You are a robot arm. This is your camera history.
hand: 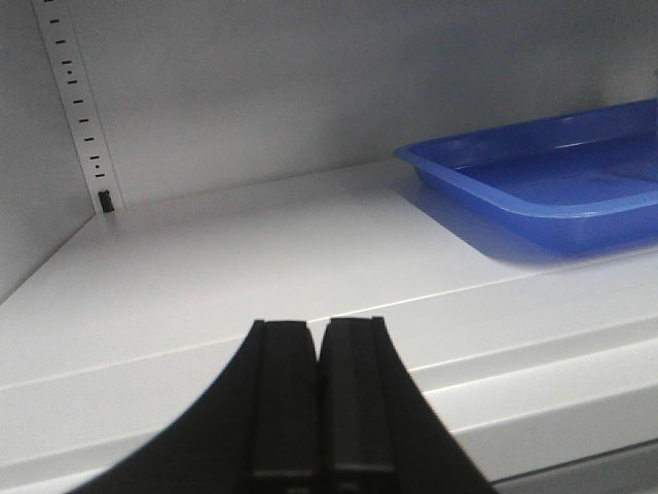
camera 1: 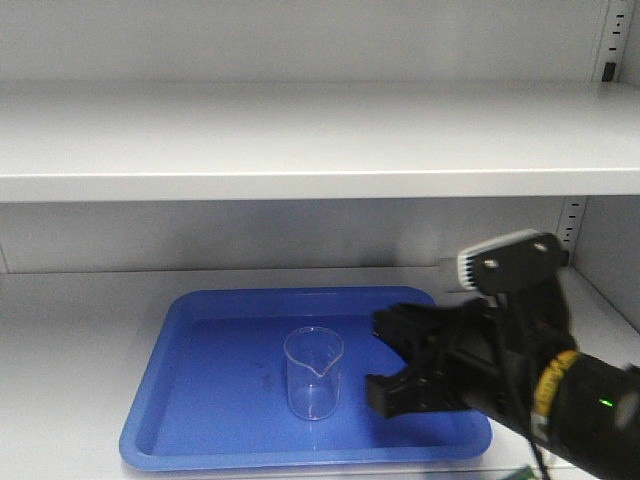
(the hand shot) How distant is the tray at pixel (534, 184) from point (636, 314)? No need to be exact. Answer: Roughly 0.20 meters
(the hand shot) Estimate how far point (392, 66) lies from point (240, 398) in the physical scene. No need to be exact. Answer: Roughly 0.55 meters
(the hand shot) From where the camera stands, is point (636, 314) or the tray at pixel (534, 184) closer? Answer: Point (636, 314)
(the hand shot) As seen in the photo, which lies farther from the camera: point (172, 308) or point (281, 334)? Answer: Point (172, 308)
